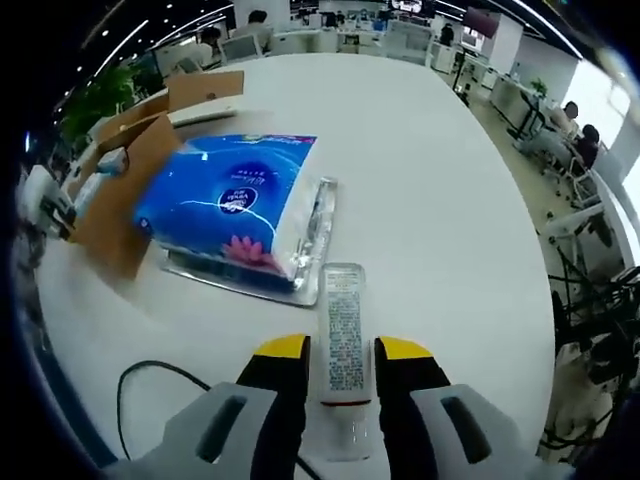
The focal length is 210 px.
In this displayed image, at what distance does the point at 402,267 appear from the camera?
0.16 metres

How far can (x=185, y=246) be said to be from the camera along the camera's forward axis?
11.8 centimetres

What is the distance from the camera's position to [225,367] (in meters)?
0.12

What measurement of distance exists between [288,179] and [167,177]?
0.329ft

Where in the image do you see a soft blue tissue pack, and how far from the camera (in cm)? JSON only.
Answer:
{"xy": [229, 200], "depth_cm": 10.2}

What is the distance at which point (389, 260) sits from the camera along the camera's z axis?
0.16 metres

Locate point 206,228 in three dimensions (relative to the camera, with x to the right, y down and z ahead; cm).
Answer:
(-7.0, -0.8, 10.1)

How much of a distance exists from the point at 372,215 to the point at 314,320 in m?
0.10

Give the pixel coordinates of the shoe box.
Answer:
(110, 210)

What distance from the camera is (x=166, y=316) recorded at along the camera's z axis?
0.13 meters

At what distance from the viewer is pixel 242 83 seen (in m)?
0.23

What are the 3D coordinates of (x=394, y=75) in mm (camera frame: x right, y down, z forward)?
(159, -443, 408)

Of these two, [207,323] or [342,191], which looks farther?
[342,191]

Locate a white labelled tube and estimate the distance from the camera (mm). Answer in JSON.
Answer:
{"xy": [343, 310], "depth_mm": 99}

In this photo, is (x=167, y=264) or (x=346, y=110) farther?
(x=346, y=110)

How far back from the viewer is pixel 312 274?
0.15 meters

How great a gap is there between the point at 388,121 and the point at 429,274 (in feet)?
0.75

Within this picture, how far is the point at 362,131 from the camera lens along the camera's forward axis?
24.4 centimetres

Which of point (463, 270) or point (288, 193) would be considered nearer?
point (288, 193)

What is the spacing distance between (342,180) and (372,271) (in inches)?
3.72
